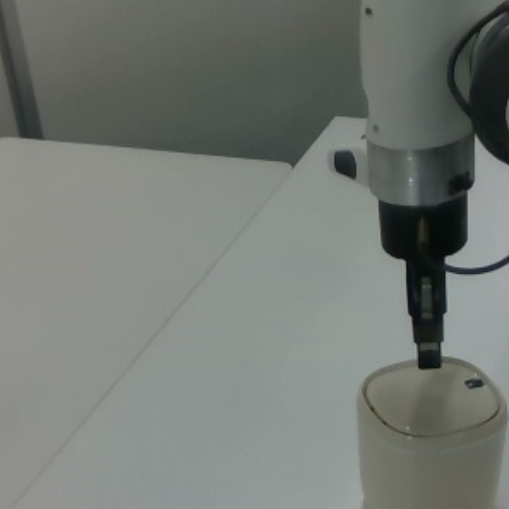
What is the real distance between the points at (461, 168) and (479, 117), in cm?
10.5
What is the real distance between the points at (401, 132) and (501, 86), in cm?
11.9
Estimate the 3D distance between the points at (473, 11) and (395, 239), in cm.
18.9
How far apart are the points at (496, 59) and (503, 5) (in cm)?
9.2
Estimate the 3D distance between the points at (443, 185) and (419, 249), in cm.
6.1
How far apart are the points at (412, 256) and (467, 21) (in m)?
0.190
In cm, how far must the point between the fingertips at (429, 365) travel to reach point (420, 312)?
10.7
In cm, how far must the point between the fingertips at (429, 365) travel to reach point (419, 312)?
10.9
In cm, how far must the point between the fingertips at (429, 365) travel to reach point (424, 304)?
10.9
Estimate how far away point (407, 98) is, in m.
0.787
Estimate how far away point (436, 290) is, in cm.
88.2
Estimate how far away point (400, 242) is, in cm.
86.9
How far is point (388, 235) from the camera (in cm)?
87.6
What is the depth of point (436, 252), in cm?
86.6
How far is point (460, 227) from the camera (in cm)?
86.5
